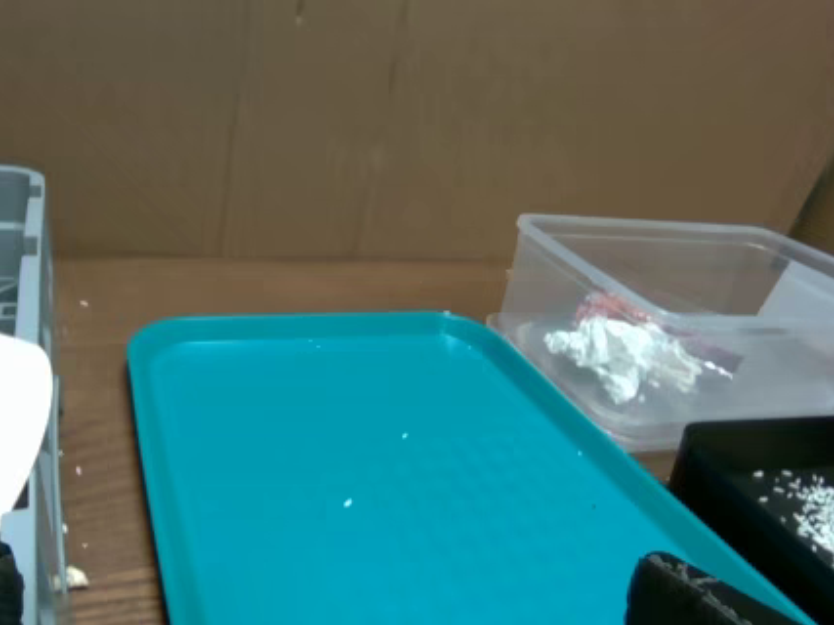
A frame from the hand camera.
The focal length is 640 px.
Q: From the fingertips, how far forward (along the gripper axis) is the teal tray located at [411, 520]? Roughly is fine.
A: 8 in
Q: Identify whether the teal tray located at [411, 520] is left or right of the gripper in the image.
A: Right
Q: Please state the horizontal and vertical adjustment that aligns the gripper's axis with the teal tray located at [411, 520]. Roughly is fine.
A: 2 in to the right, 6 in down
